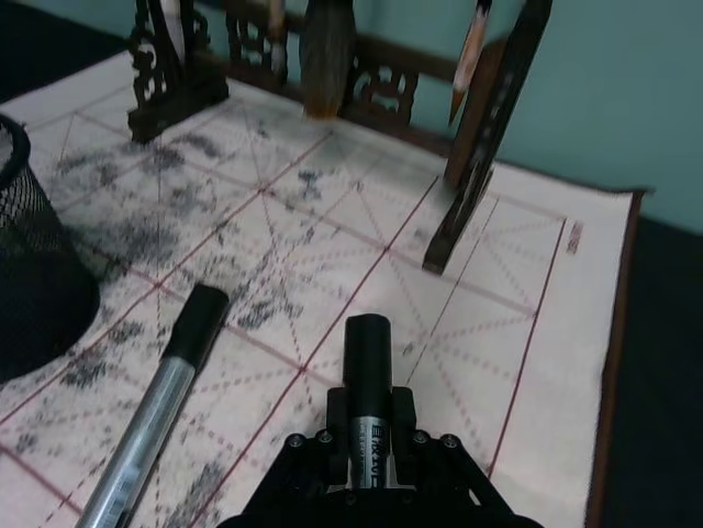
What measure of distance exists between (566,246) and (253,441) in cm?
23.0

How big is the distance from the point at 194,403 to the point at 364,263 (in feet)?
0.404

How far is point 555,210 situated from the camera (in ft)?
1.031

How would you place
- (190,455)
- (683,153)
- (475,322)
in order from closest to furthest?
(190,455)
(475,322)
(683,153)

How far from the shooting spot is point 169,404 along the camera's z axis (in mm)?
189

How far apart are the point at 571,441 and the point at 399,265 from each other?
129 millimetres

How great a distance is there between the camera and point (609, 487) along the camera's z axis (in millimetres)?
186

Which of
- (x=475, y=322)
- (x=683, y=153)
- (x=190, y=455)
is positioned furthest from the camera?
(x=683, y=153)

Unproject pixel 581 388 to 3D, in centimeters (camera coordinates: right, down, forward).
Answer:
(11.8, 6.3, 21.8)

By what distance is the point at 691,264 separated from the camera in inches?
11.21

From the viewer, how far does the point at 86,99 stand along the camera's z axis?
1.215 feet

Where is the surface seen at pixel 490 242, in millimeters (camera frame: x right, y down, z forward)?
(94, -14, 288)

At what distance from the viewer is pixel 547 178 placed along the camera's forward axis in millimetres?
340

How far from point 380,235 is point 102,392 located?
0.178 metres

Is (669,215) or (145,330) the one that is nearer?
(145,330)

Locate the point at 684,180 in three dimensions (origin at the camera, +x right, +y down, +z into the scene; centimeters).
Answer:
(24.2, -6.0, 30.9)

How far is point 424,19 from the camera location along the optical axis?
12.71 inches

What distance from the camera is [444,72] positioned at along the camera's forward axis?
0.761 ft

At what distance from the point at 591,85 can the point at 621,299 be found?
153mm

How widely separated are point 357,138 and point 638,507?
298 millimetres

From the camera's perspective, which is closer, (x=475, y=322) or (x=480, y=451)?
(x=480, y=451)

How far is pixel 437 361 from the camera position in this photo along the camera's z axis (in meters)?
0.225
